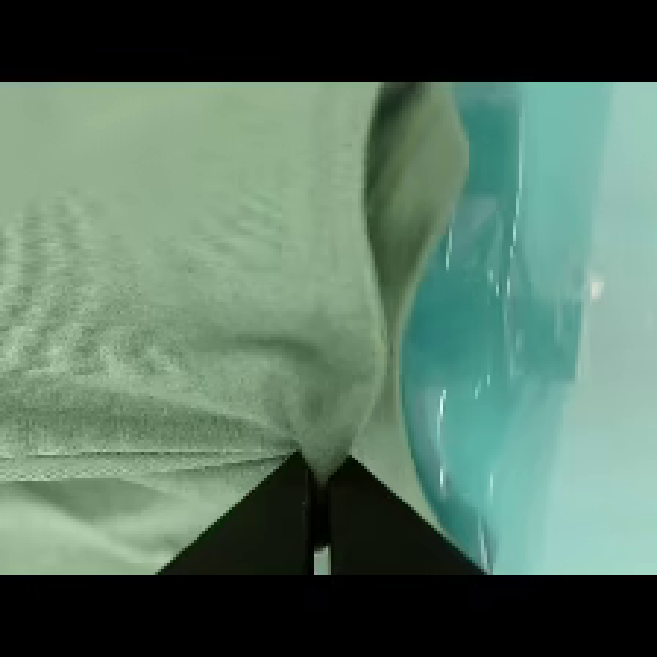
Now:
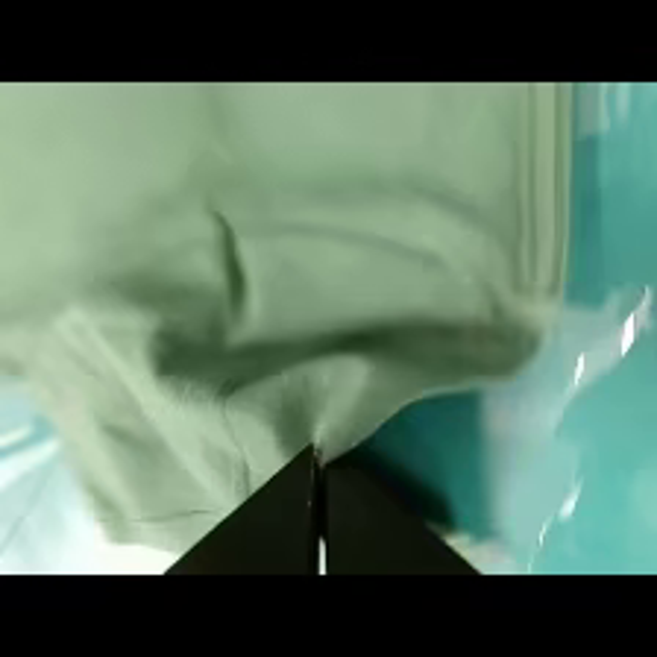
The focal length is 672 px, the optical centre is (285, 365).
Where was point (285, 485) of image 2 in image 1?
on the gripper
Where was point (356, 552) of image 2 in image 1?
on the gripper
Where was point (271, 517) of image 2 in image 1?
on the gripper
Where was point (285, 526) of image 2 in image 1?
on the gripper
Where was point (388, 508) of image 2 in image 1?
on the gripper
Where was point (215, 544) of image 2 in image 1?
on the gripper
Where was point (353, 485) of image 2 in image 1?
on the gripper
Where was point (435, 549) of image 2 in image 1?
on the gripper
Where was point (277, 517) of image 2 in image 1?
on the gripper
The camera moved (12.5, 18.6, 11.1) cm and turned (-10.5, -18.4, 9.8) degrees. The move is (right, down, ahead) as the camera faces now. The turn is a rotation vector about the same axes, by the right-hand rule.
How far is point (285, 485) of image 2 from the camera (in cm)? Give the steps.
Same point in image 1: it moves with the camera, so can't triangulate
Estimated depth ≈ 14.1 cm
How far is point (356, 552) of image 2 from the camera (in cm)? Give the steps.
Same point in image 1: it moves with the camera, so can't triangulate
Estimated depth ≈ 12.2 cm
